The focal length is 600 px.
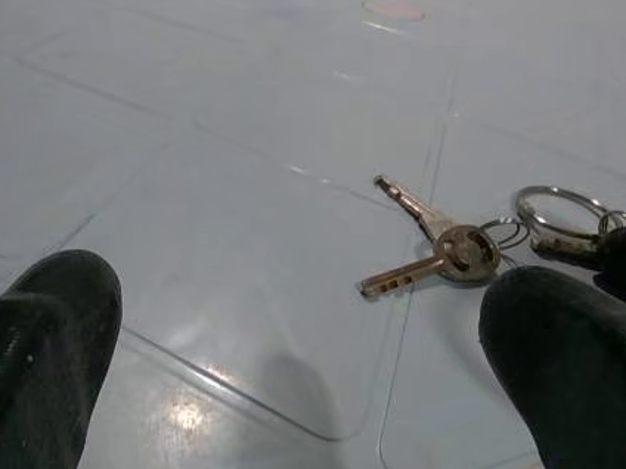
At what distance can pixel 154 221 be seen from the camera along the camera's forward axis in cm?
20.0

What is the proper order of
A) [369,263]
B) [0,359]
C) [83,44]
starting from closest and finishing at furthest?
[0,359], [369,263], [83,44]

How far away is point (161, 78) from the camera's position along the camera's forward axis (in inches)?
11.71

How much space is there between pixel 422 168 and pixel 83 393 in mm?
197

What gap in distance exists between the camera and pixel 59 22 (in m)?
0.345

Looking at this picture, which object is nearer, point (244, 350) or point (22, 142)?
point (244, 350)

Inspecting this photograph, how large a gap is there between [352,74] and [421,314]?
0.193 metres

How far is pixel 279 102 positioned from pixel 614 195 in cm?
15.2

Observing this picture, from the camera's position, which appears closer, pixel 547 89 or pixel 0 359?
pixel 0 359

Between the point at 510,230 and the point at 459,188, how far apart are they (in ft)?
0.097

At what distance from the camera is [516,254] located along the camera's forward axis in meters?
0.217

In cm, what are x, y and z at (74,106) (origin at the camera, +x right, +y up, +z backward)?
(-10.6, 5.7, -26.0)

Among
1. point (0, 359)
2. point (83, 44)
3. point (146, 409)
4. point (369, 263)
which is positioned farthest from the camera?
point (83, 44)

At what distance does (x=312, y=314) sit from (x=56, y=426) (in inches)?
4.21

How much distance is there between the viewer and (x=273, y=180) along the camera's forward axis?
232 mm

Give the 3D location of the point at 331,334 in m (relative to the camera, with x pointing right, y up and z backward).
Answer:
(0.005, -0.028, -0.170)

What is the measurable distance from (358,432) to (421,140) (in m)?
0.165

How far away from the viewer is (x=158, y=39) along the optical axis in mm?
346

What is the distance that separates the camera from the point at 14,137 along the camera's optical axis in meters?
0.232

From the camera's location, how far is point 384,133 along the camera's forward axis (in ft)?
0.917

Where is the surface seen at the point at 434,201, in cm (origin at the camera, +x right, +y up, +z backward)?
(4.6, 1.3, -23.5)

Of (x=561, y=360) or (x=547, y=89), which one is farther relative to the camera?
(x=547, y=89)

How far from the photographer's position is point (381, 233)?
0.213 meters
